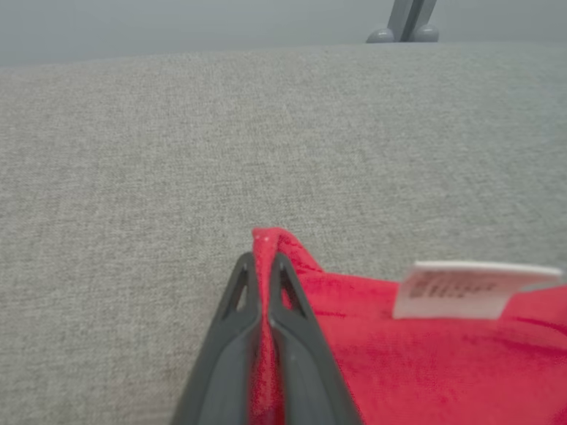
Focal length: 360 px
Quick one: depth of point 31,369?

~0.095 m.

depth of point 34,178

~0.143 m.

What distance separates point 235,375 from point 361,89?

~0.175 m.

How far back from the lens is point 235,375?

~0.065 m.

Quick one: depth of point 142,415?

~0.090 m.

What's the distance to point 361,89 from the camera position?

~0.201 m.

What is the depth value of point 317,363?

~0.067 m.

